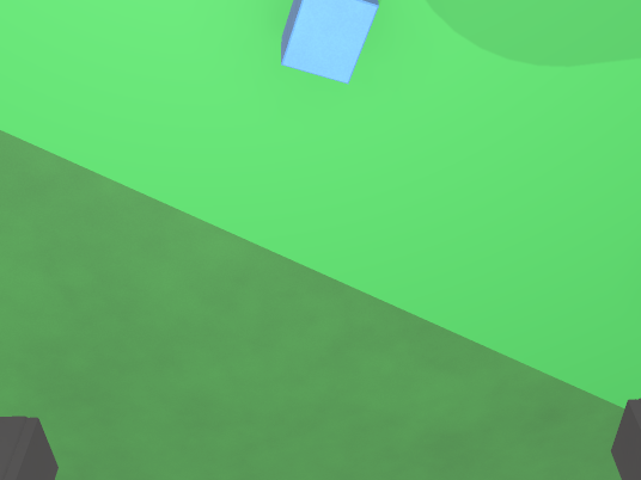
Between the block near [328, 22] and the point at [339, 302], the greater distance from the camera belongs to the point at [339, 302].
Depth comparison of the point at [638, 352] and the point at [358, 103]: the farther is the point at [638, 352].
The z-distance from the camera to the point at [71, 97] is 310 mm.
